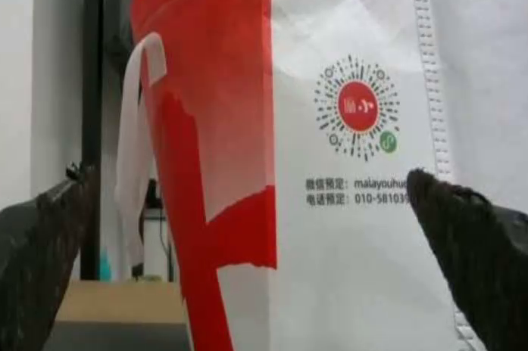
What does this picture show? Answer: A red and white bag with a round scannable code and printed Chinese text is seen between two dark gripper fingers.
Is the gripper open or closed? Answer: Open
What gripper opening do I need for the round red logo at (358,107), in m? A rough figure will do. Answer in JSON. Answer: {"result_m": 0.02}
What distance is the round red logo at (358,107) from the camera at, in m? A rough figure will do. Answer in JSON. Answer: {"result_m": 0.20}
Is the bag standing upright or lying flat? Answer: Standing upright
